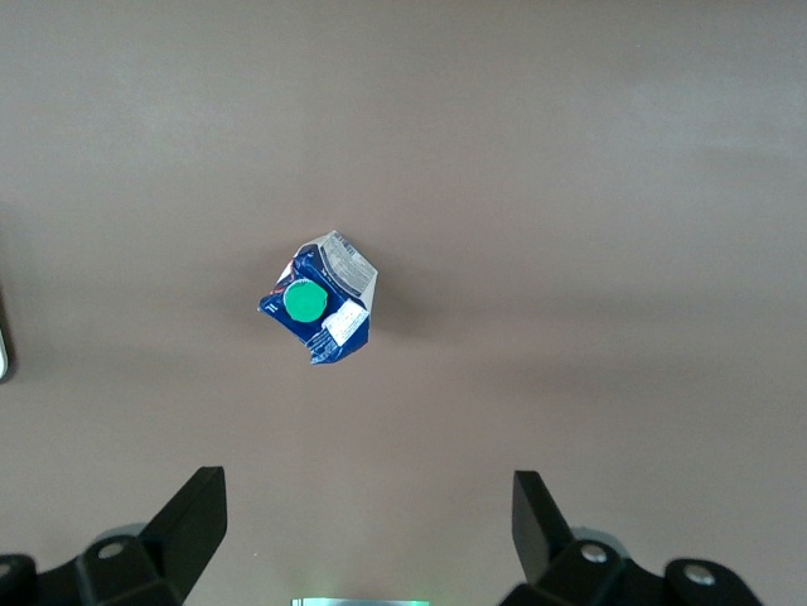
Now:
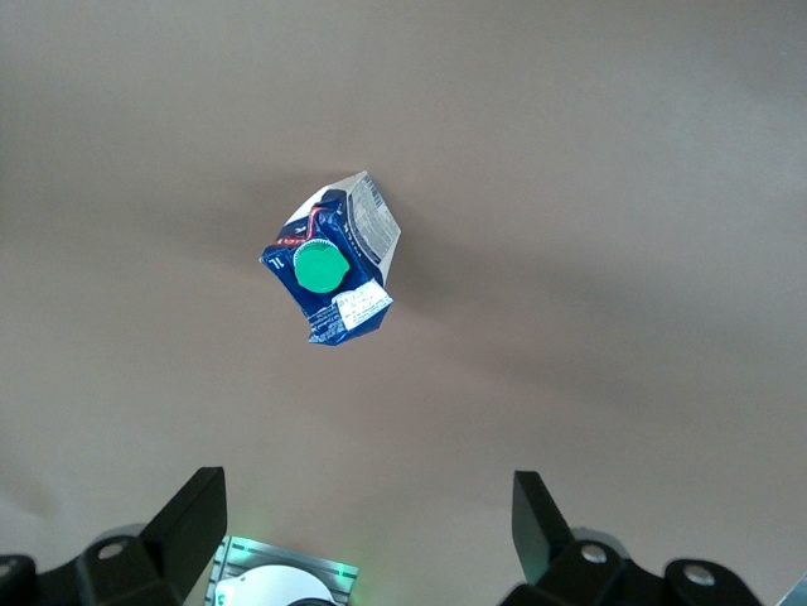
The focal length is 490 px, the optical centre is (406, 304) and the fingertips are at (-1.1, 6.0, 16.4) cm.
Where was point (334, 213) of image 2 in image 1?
[306, 257]
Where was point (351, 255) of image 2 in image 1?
[327, 286]
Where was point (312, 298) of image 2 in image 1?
[305, 328]
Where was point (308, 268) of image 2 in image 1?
[296, 303]
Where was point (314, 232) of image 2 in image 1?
[295, 276]
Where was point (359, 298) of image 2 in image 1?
[342, 318]
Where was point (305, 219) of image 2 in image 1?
[289, 273]
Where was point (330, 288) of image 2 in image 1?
[318, 315]
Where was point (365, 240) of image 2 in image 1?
[343, 280]
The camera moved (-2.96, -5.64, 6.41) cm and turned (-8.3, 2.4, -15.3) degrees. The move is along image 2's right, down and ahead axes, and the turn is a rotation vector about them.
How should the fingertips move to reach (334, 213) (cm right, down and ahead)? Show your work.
In image 1: (306, 257)
Lens distortion: small
Corrected for the turn = (306, 257) rotated by (8.3, -2.4, 15.3) degrees = (308, 155)
Disparity in y = 155 - 213 = -58 px
Pixels from centre = 155 - 304 = -149 px
Depth = (focal length * move down - pixels from centre * move ahead) / disparity = (490 * (-5.64) - (-149) * 6.41) / (-58) = (-2763.6 - (-955.09)) / (-58) = -1808.51 / (-58) = 31.2 cm
Right of the camera = (x - centre x) * depth / focal length = (334 - 406) * 31.2 / 490 = -4.6 cm
Down from the camera = (y - centre y) * depth / focal length = (213 - 304) * 31.2 / 490 = -5.8 cm
From the fingertips = (right, down, depth) - fingertips = (-4.6, -5.8, 31.2) - (-1.1, 6.0, 16.4) = (-3.5, -11.8, 14.8) cm
Between the fingers? no
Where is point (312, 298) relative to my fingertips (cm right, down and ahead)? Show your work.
In image 1: (305, 328)
Lens distortion: small
Corrected for the turn = (305, 328) rotated by (8.3, -2.4, 15.3) degrees = (289, 227)
Disparity in y = 227 - 298 = -71 px
Pixels from centre = 227 - 304 = -77 px
Depth = (focal length * move down - pixels from centre * move ahead) / disparity = (490 * (-5.64) - (-77) * 6.41) / (-71) = (-2763.6 - (-493.57)) / (-71) = -2270.03 / (-71) = 32.0 cm
Right of the camera = (x - centre x) * depth / focal length = (312 - 406) * 32.0 / 490 = -6.1 cm
Down from the camera = (y - centre y) * depth / focal length = (298 - 304) * 32.0 / 490 = -0.4 cm
From the fingertips = (right, down, depth) - fingertips = (-6.1, -0.4, 32.0) - (-1.1, 6.0, 16.4) = (-5.0, -6.4, 15.6) cm
Between the fingers? no
